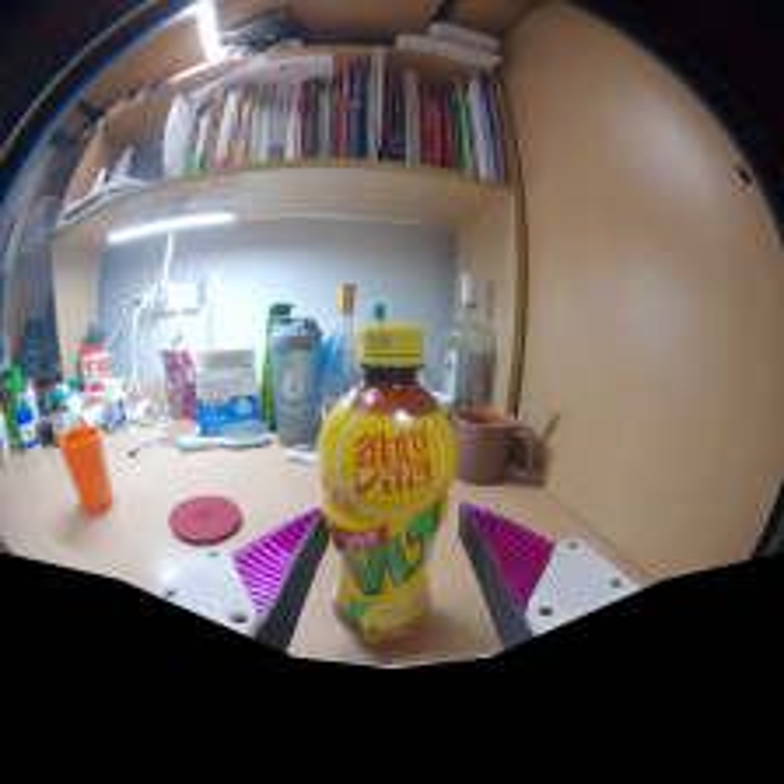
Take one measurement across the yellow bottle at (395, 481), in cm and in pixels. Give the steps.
Physical size ≈ 5.1 cm
Edge pixels: (323, 481), (449, 481)
Size in the image = 449 − 323 = 126 px
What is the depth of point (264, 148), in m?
0.357
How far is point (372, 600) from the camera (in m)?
0.130
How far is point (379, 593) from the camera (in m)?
0.128
